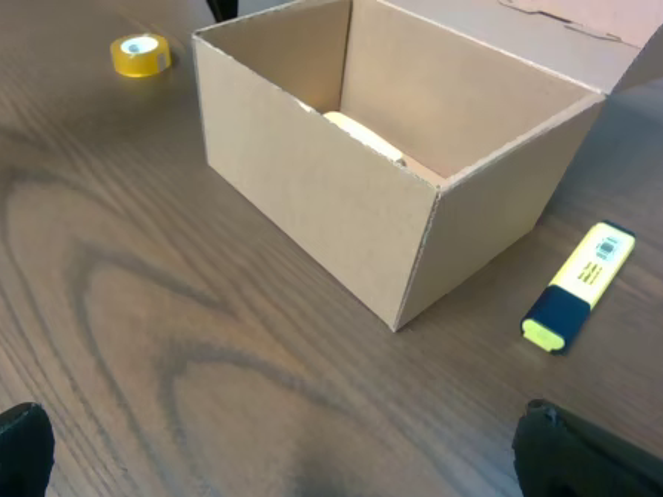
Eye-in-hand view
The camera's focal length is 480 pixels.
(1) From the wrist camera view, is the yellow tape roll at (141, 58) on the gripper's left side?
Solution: yes
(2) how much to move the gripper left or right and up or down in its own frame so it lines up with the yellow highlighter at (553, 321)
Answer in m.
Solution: right by 0.145 m and down by 0.061 m
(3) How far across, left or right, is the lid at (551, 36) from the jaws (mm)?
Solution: right by 181 mm
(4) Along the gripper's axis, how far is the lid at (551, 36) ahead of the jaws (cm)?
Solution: 28.3 cm
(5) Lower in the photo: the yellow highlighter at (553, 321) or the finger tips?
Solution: the finger tips
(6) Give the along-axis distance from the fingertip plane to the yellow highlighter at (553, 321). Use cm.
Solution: 14.7 cm
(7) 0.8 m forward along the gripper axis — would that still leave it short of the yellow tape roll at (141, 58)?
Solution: no
